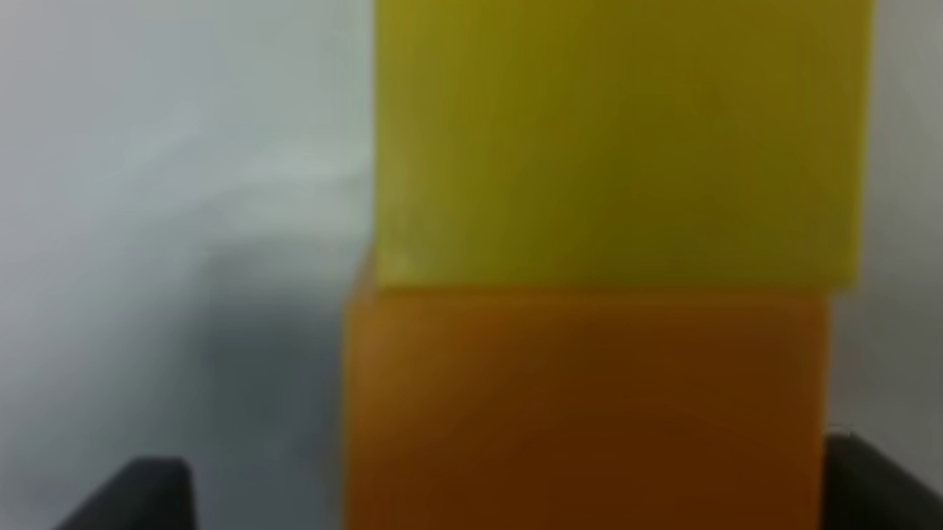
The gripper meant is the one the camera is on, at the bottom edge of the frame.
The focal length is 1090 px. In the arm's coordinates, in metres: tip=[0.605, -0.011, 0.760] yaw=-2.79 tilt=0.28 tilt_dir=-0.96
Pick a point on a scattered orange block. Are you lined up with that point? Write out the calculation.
Scattered orange block: at (583, 468)
Going straight down, the gripper lands at: (481, 510)
Gap right in the picture ≈ 0.010 m
Gap up in the picture ≈ 0.010 m
Picture right, in the arm's axes = (cos(yaw), sin(yaw)) = (cos(-2.79), sin(-2.79)) = (-0.939, -0.344)
Picture up, in the arm's axes = (-sin(yaw), cos(yaw)) = (0.344, -0.939)
Move = gap right × picture right + gap up × picture up = 0.010 × (-0.939, -0.344) + 0.010 × (0.344, -0.939) = (-0.006, -0.013) m
Goal = tip + move = (0.605, -0.011) + (-0.006, -0.013) = (0.599, -0.024) m
Distance to move = √((-0.006)² + (-0.013)²) = 0.014 m
Lined up (within 0.02 m)? 0.014 < 0.02, so yes
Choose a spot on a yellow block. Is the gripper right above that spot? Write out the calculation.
Yellow block: at (621, 40)
Going straight down, the gripper lands at: (481, 510)
Gap right in the picture ≈ 0.013 m
Gap up in the picture ≈ 0.050 m
Picture right, in the arm's axes = (cos(yaw), sin(yaw)) = (cos(-2.79), sin(-2.79)) = (-0.939, -0.344)
Picture up, in the arm's axes = (-sin(yaw), cos(yaw)) = (0.344, -0.939)
Move = gap right × picture right + gap up × picture up = 0.013 × (-0.939, -0.344) + 0.050 × (0.344, -0.939) = (0.005, -0.051) m
Goal = tip + move = (0.605, -0.011) + (0.005, -0.051) = (0.610, -0.062) m
Distance to move = √(0.005² + (-0.051)²) = 0.051 m
Lined up (within 0.02 m)? 0.051 ≥ 0.02, so no
